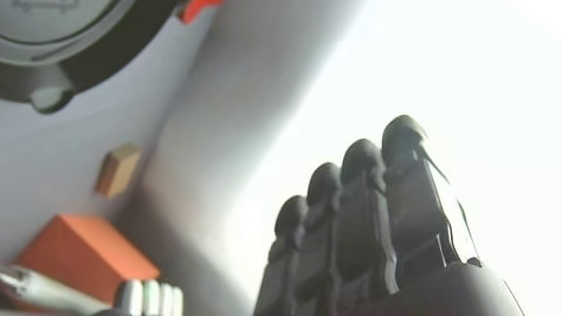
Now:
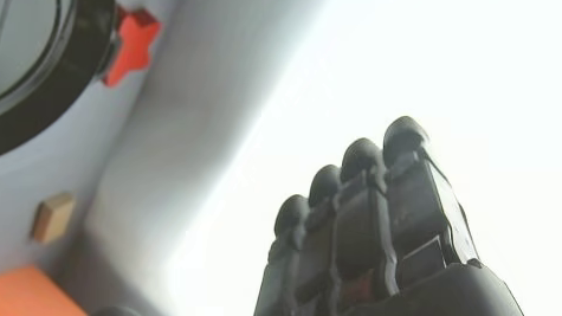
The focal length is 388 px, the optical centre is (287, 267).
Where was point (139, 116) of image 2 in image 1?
[204, 62]
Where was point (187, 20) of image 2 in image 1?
out of view
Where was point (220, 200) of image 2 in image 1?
[284, 151]
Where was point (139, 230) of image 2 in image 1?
[198, 185]
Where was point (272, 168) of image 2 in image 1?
[342, 115]
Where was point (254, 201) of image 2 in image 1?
[320, 152]
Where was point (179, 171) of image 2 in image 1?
[243, 120]
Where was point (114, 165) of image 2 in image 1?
[176, 115]
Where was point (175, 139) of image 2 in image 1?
[241, 85]
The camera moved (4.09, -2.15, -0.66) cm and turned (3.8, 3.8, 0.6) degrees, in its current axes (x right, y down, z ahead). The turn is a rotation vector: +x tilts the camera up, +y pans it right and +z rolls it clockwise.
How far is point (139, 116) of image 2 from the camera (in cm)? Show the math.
In image 1: (204, 62)
Lens distortion: small
With the camera's turn undone = (204, 62) rotated by (-3.8, -3.8, -0.6) degrees = (178, 92)
Shift in x = 178 - 139 = 39 px
Pixels from centre = 178 - 287 = -109 px
Depth = (focal length * move right - pixels from centre * move ahead) / shift = (388 * 4.09 - (-109) * (-0.66)) / 39 = (1586.92 - 71.94) / 39 = 1514.98 / 39 = 38.8 cm
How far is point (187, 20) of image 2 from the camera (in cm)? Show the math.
In image 1: out of view, so can't triangulate
Depth by eye ≈ 33.2 cm
